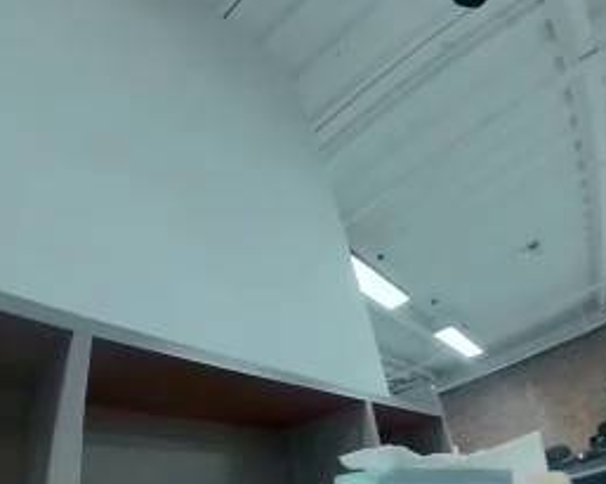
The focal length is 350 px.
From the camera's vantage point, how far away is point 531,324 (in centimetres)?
430.4

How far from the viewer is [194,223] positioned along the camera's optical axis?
21.34 inches

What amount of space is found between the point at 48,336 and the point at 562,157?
3.021 metres

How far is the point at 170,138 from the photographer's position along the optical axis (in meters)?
0.627

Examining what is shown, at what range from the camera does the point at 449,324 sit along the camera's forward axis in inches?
155.95

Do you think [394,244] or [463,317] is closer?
[394,244]

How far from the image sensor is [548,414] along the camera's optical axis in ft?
13.181

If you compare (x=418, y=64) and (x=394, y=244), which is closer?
(x=418, y=64)

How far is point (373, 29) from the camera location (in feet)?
5.235

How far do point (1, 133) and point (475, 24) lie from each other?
197.8cm

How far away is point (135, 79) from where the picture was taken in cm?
65.6

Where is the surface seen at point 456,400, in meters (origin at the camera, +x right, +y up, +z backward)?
(2.351, -2.291, -4.772)

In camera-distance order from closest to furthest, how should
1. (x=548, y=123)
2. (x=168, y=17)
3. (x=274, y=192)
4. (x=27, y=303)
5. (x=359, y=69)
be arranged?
1. (x=27, y=303)
2. (x=274, y=192)
3. (x=168, y=17)
4. (x=359, y=69)
5. (x=548, y=123)

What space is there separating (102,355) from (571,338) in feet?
19.082

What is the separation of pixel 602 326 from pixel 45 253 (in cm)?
601.5

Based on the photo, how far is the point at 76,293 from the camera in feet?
1.065

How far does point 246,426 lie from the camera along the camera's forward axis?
0.383 m

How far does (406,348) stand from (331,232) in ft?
11.992

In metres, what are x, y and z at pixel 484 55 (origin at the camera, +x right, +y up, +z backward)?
(0.938, 1.004, -1.737)

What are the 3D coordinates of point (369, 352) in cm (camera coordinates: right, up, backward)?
(14.6, -23.7, -74.0)

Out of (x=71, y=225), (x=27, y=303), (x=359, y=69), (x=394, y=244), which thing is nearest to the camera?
(x=27, y=303)

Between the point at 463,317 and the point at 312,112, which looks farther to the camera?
the point at 463,317

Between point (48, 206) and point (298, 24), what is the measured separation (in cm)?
152.3
